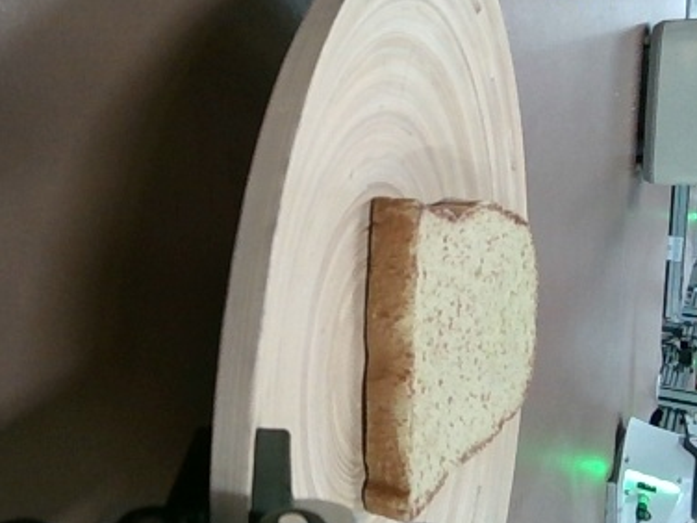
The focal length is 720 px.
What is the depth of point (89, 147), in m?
0.181
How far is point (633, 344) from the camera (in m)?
1.210
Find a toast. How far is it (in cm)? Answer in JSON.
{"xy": [455, 342], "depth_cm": 28.3}
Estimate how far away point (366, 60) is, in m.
0.220
